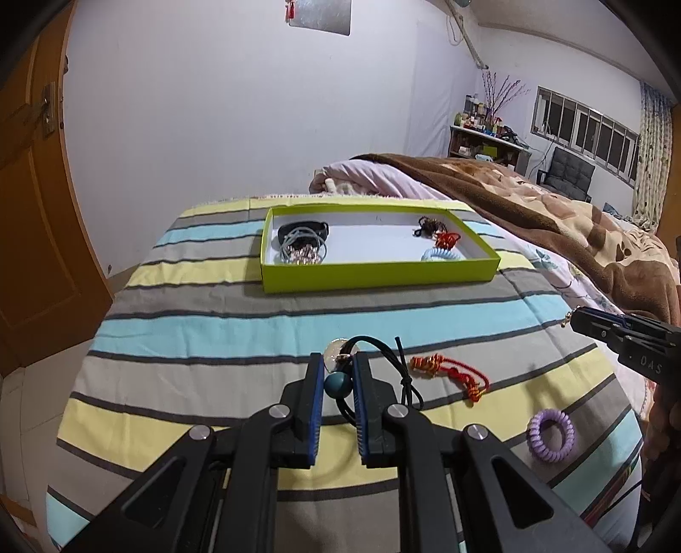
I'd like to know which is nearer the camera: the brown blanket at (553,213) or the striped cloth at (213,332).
striped cloth
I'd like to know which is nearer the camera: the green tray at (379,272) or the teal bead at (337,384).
teal bead
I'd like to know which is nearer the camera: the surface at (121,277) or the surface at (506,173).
surface at (121,277)
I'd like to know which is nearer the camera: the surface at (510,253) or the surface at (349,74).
surface at (510,253)
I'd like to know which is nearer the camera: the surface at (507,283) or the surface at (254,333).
surface at (254,333)
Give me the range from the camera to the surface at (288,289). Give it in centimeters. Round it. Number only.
25
